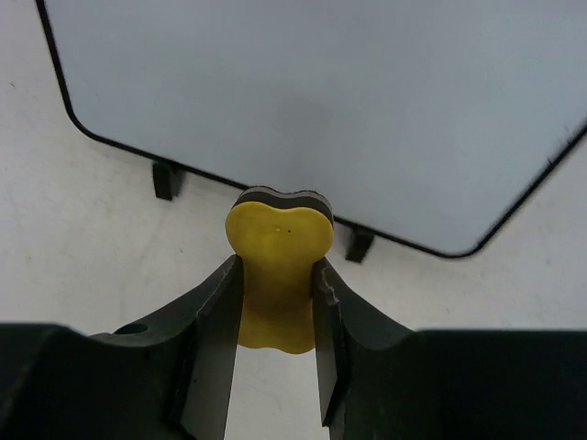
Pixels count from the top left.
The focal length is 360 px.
[request] Need depth of the small yellow eraser at (280, 231) from the camera. Use millimeters.
[reply] ~131 mm
[request] I need to know: is the spot at pixel (494, 61) over 90 mm from the camera? Answer yes or no.
[reply] yes
[request] Between the spot at pixel (533, 359) and the spot at pixel (339, 319), which is nearer the lens?
[reply] the spot at pixel (533, 359)
[request] Give me the range from the camera to the spot at pixel (55, 180). Use millimeters.
[reply] ~291 mm
[request] What's the depth of the spot at pixel (554, 374) in this frame, in millimeters?
[reply] ~31 mm
[request] distance camera the spot at pixel (175, 379)
Use millimeters.
[reply] ~62 mm
